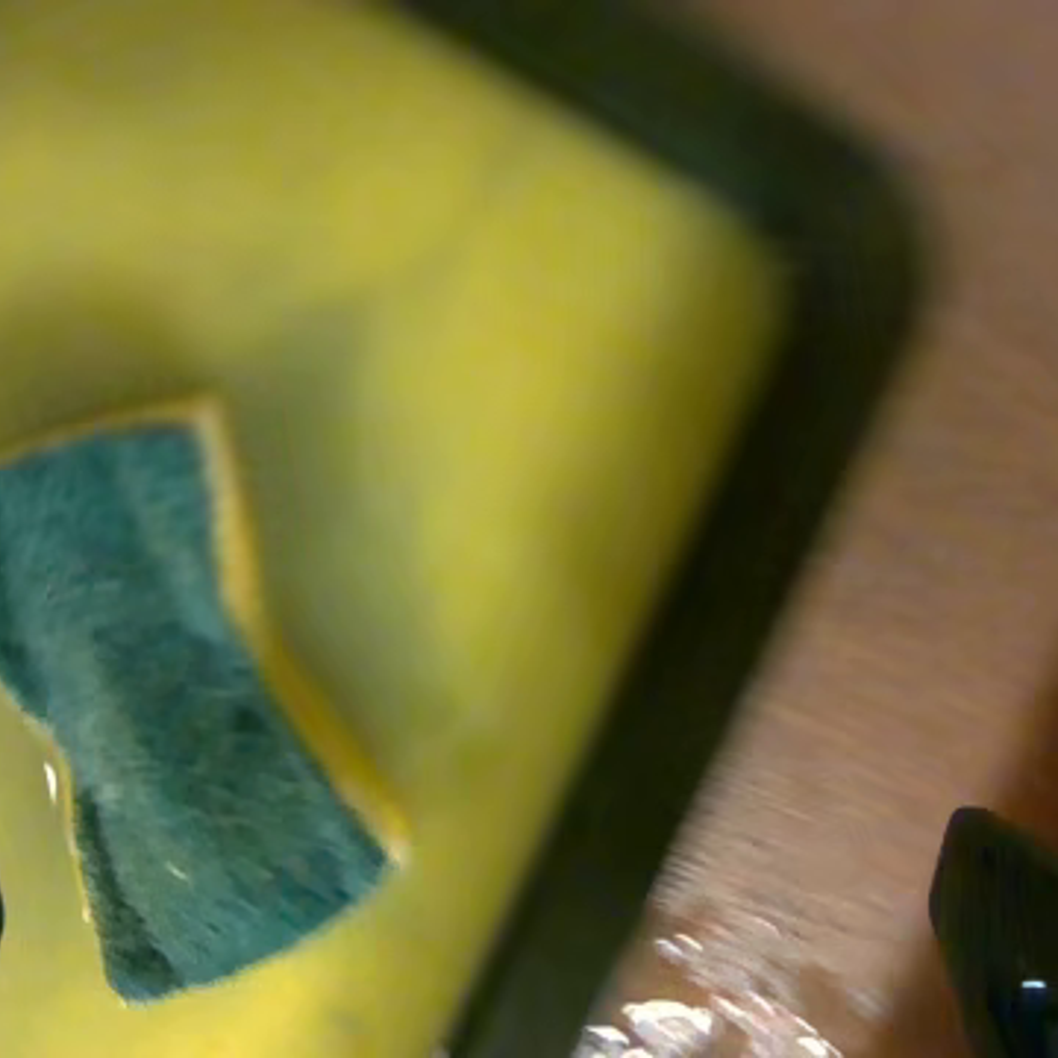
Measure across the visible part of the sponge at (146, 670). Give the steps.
True size: about 9.0 cm
Edge pixels: (45, 445), (272, 952)
Apparent size = sqrt((272 - 45)^2 + (952 - 445)^2) = 555 px
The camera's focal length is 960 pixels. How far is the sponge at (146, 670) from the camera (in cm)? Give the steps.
Depth = focal length * true size / apparent size = 960 * 9.0 / 555 = 15.6 cm
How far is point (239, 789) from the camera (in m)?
0.16
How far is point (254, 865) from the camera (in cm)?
15.7
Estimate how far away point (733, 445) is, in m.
0.20
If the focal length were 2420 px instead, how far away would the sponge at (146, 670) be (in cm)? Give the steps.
Depth = focal length * true size / apparent size = 2420 * 9.0 / 555 = 39.2 cm
